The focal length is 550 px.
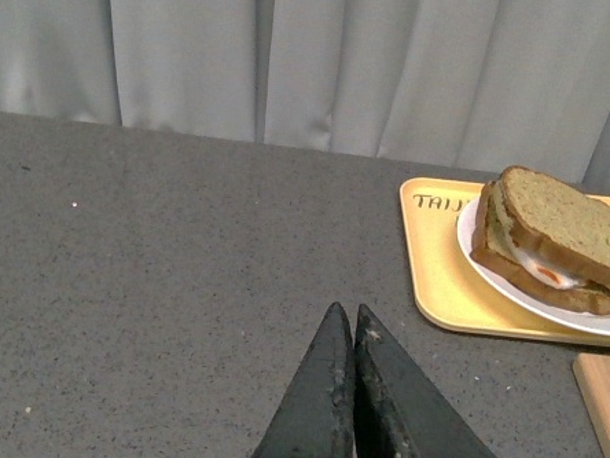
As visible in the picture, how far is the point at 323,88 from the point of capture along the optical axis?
63.7cm

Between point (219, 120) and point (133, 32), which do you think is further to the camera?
point (219, 120)

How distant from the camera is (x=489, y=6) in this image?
0.554m

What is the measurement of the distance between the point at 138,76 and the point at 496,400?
526 mm

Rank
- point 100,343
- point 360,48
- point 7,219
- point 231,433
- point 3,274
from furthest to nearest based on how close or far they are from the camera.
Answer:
point 360,48 → point 7,219 → point 3,274 → point 100,343 → point 231,433

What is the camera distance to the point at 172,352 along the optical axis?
1.357 ft

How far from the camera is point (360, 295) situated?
486 mm

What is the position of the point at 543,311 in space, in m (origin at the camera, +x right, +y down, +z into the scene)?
(0.192, 0.066, 0.446)

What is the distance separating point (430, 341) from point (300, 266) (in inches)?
5.30

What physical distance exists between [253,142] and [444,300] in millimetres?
329

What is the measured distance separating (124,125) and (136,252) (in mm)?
264

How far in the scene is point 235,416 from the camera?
0.375m

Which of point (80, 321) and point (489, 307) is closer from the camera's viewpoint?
point (80, 321)

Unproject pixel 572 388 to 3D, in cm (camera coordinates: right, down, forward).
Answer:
(20.5, 12.2, 42.4)

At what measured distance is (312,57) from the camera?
61.3 cm

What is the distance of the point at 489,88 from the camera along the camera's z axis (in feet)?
2.029

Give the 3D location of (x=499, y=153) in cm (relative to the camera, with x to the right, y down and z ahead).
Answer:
(23.5, -9.2, 66.7)

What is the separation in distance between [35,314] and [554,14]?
1.864ft

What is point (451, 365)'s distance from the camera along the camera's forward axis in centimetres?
43.1

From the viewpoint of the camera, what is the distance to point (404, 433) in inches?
2.68

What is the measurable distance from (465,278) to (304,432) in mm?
470

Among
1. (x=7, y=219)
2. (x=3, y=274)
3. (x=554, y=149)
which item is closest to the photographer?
(x=3, y=274)

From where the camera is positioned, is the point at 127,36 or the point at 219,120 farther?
the point at 219,120
